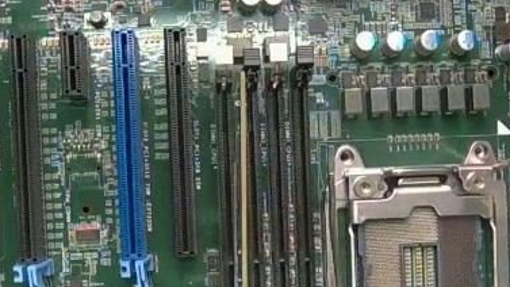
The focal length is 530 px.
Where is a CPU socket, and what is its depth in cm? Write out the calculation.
Pixel: (417, 236)
Opposite edges: (326, 272), (509, 262)
Apparent size = sqrt((509 - 326)**2 + (272 - 262)**2) = 183 px
Actual size ~ 7.7 cm
Distance from the camera = focal length * actual size / apparent size = 530 * 7.7 / 183 = 22.3 cm
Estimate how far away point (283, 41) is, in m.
0.215
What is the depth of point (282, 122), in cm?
21.7
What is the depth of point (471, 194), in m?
0.218
